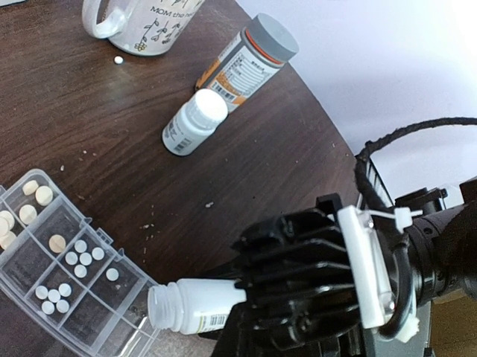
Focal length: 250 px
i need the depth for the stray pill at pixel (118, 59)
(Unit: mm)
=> That's 201 millimeters.
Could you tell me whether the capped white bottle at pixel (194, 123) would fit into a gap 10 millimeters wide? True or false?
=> False
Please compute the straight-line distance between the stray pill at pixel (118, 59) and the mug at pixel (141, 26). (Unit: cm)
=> It's about 4.1 centimeters.
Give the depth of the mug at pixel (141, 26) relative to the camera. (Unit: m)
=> 0.183 meters, roughly.
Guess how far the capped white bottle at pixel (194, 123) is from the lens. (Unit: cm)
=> It's about 17.9 centimeters away.
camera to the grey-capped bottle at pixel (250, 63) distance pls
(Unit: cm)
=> It's 20.3 centimeters away.
